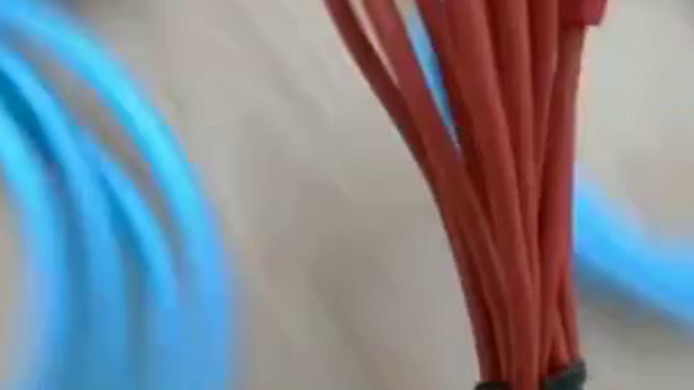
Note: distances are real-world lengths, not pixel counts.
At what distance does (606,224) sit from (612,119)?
3.9 cm

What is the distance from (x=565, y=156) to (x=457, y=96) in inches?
0.71

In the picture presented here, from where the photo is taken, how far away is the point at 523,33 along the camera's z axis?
0.10 metres

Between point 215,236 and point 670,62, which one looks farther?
point 670,62

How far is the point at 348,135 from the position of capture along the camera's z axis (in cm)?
17.8

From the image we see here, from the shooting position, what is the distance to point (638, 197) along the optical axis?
0.19 meters

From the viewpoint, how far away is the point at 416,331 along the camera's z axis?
0.17 meters

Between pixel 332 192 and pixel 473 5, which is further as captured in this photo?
pixel 332 192

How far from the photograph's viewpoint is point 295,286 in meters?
0.16

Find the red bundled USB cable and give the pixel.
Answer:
(503, 167)

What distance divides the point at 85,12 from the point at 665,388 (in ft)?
0.53

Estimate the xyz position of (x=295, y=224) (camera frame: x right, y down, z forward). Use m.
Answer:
(-0.011, 0.007, 0.169)

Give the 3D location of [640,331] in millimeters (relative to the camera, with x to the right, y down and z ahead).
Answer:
(74, 34, 176)

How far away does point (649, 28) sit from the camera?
20.7 cm

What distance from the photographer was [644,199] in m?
0.19

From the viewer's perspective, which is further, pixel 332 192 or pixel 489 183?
pixel 332 192

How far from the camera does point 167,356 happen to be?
147 mm

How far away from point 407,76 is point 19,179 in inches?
3.27
